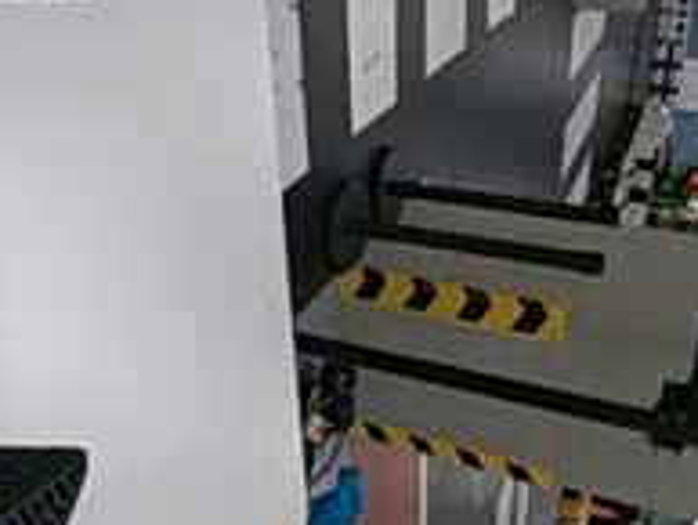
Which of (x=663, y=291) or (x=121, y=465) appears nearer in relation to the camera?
(x=121, y=465)

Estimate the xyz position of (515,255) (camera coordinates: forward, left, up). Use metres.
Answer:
(2.444, -0.523, 0.025)

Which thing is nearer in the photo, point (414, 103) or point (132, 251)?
point (132, 251)

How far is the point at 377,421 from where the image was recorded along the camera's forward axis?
9.922 feet

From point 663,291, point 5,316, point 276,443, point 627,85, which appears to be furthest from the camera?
point 627,85

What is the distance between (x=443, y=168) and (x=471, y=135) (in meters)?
0.45

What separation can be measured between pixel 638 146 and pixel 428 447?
9120 millimetres

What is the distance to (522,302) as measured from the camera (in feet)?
8.39

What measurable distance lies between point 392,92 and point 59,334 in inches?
102.09

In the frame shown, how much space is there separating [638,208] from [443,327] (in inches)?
303.37

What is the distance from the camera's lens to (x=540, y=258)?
2422 millimetres

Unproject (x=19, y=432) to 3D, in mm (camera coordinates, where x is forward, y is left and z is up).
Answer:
(482, 196, -101)

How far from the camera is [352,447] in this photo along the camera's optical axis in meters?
3.21

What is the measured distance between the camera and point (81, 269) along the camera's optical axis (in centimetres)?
50.4

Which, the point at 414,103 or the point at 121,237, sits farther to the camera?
the point at 414,103

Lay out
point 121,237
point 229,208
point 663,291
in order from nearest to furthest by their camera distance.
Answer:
point 121,237, point 229,208, point 663,291

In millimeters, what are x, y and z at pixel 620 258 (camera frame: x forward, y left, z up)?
(2878, -1010, 15)

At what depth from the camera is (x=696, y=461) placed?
2.53 m

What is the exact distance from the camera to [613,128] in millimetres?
10603

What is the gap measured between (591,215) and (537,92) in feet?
9.46

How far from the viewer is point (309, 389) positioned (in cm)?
268.1

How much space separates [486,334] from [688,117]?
13570mm

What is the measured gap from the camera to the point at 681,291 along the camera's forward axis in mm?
2663
